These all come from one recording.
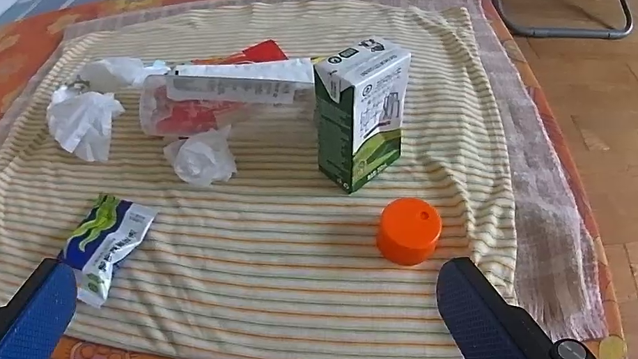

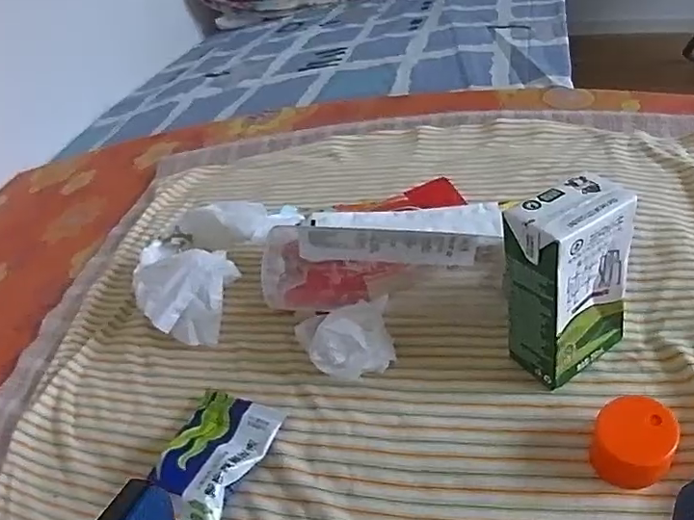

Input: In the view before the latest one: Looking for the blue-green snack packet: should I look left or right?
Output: Left.
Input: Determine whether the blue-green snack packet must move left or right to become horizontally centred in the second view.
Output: Right.
